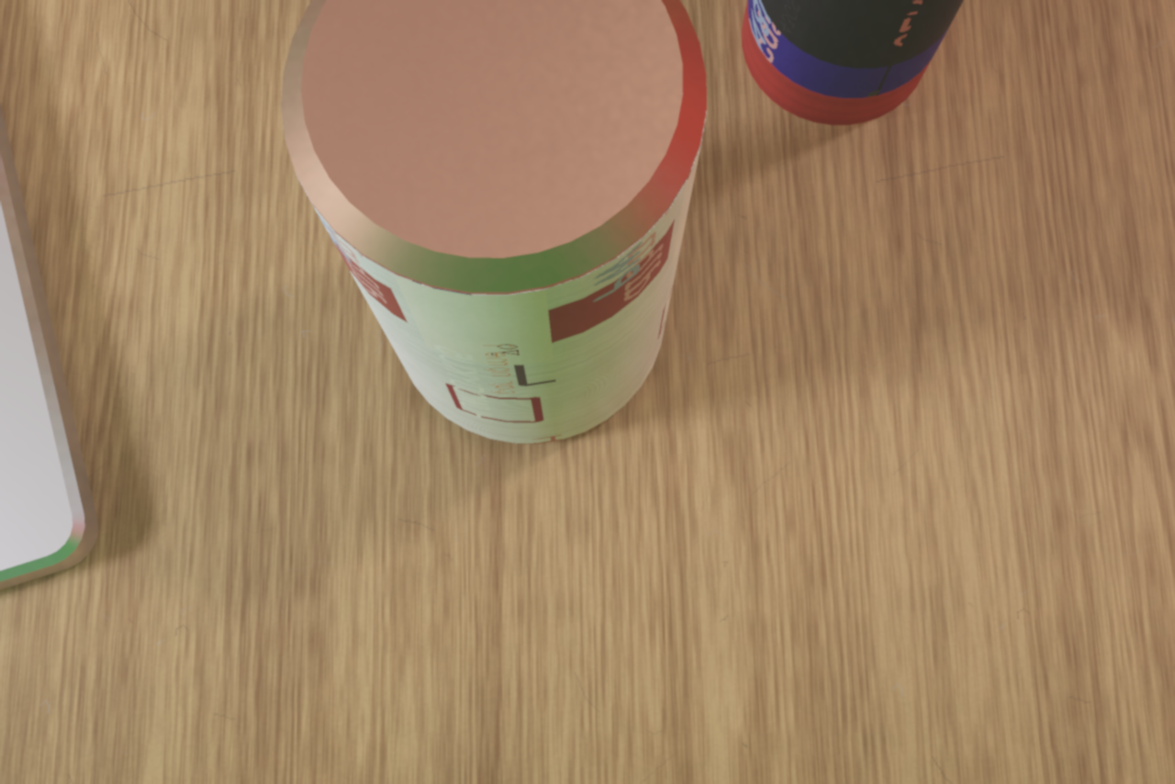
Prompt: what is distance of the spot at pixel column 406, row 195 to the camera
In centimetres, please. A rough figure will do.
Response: 18 centimetres

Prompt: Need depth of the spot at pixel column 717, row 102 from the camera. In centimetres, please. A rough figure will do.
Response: 32 centimetres

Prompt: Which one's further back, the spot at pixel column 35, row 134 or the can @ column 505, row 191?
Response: the spot at pixel column 35, row 134

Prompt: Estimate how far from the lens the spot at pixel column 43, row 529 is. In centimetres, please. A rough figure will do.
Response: 28 centimetres

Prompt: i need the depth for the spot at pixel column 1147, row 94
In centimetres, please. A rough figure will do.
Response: 32 centimetres

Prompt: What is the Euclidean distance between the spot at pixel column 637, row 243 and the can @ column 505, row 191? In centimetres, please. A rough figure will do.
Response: 2 centimetres

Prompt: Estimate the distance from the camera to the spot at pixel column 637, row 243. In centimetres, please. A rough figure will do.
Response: 19 centimetres

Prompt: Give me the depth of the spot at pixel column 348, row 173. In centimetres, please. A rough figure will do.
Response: 19 centimetres

